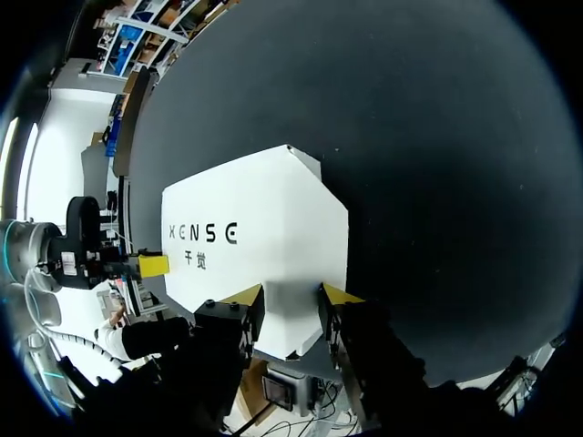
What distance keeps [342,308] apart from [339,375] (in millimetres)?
119

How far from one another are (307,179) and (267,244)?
0.150 ft

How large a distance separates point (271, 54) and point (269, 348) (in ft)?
0.956

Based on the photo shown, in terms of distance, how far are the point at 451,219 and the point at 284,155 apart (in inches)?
4.54

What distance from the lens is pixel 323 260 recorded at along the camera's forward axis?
11.4 centimetres

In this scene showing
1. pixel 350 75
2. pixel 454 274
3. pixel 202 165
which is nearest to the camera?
pixel 454 274

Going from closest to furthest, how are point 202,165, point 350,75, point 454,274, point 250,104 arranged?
point 454,274 < point 350,75 < point 250,104 < point 202,165

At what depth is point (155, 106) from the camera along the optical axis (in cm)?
39.7

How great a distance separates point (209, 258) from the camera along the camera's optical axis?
0.147 m

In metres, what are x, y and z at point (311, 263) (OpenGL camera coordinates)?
(0.010, -0.026, -0.110)

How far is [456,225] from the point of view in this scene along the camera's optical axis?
0.090 m

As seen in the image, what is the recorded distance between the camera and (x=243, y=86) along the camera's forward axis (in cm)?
18.6

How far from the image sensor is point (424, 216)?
10.3cm

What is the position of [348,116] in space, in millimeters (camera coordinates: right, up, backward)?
(41, 77, -127)

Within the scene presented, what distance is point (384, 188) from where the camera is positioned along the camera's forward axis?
0.383 feet

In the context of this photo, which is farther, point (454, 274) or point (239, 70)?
point (239, 70)

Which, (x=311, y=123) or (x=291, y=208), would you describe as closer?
(x=291, y=208)

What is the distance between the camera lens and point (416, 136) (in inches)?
4.03

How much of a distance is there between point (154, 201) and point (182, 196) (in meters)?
0.236

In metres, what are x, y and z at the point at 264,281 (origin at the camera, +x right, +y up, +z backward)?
(-0.018, -0.039, -0.113)

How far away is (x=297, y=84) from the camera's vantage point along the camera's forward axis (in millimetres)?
149

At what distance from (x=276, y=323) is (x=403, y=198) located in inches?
4.48

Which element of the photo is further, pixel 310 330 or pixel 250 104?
pixel 250 104
